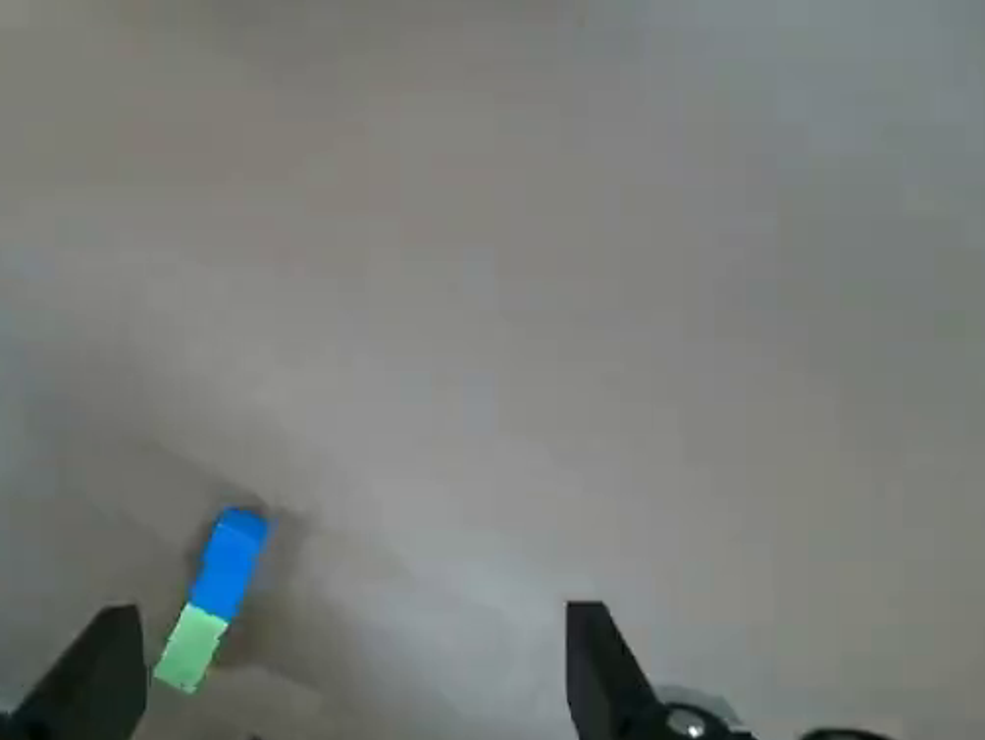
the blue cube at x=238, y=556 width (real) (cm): 2.1
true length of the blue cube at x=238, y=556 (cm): 4.2
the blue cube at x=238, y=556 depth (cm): 30.5
